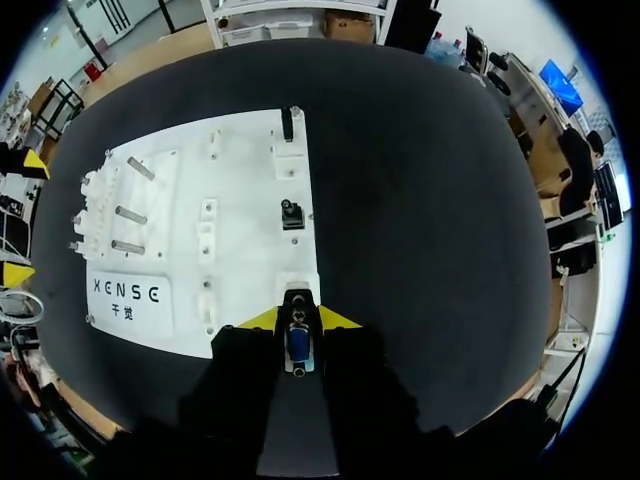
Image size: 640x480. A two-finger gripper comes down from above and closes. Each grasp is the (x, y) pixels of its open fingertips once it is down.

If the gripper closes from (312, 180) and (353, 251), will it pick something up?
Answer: No

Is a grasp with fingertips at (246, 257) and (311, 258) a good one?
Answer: No

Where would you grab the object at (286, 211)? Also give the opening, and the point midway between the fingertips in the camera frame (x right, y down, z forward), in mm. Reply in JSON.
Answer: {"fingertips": [[270, 220], [317, 220]], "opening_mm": 38, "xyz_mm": [-11, -11, 173]}

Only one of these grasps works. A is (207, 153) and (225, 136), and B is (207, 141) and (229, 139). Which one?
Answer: B

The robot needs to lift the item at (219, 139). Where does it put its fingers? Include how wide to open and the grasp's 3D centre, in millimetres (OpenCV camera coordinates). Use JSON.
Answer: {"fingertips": [[204, 143], [230, 146]], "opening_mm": 33, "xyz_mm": [-94, -93, 191]}

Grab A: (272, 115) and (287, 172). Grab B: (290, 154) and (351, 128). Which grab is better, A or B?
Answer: A

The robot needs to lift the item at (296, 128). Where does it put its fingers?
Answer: [[277, 116], [315, 164]]

